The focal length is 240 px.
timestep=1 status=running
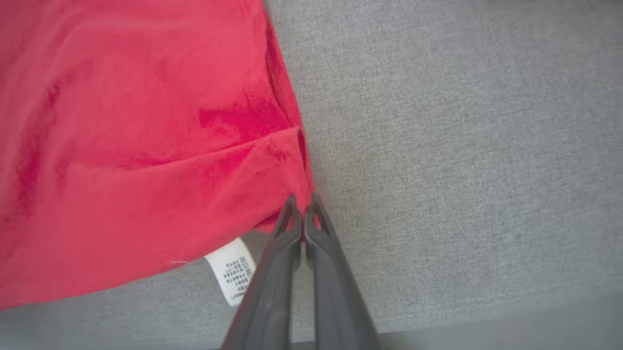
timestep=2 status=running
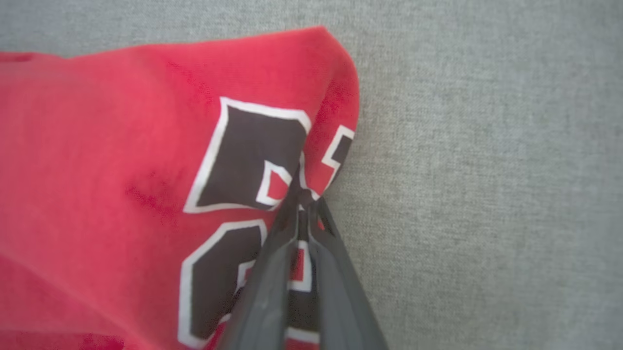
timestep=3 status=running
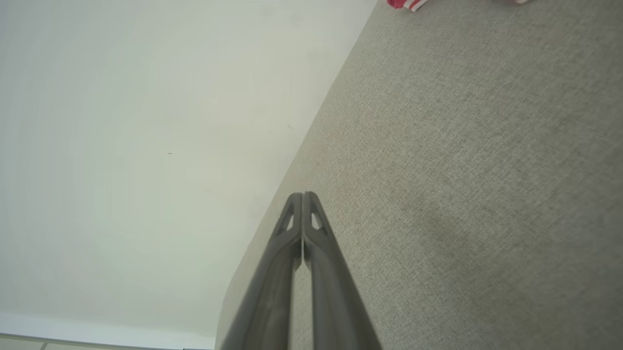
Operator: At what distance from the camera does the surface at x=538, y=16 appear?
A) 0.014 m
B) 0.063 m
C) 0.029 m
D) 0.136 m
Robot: D)
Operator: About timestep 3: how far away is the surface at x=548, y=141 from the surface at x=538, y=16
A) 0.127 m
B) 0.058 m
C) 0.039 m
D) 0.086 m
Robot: D)
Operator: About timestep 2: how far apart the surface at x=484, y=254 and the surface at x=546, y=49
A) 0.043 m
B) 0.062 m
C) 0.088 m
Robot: C)
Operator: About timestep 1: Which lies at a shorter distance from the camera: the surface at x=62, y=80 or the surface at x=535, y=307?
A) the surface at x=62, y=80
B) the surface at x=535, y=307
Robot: B)
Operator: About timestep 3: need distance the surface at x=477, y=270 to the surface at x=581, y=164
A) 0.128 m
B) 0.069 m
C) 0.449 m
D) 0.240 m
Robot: B)
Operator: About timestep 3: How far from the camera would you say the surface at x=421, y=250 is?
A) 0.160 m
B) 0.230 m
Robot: A)
